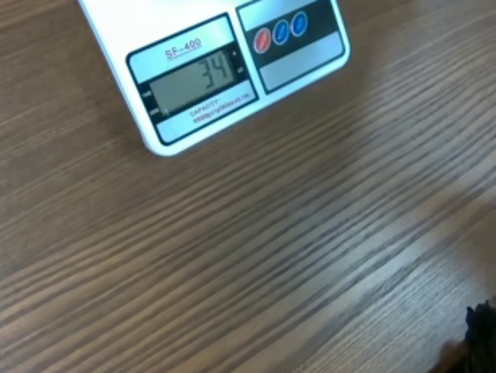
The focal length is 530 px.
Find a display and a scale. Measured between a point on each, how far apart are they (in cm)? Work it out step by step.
Display: at (205, 77), depth ~ 30.2 cm
Scale: at (214, 46), depth ~ 30.3 cm
Difference across the image ~ 1.9 cm
Depth difference = 30.3 - 30.2 = 0.1 cm
Distance = sqrt(difference across the image**2 + depth difference**2) = sqrt(1.9**2 + 0.1**2) = 1.9 cm
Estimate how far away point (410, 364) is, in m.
0.386
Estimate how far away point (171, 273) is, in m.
0.312
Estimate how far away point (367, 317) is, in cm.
37.0
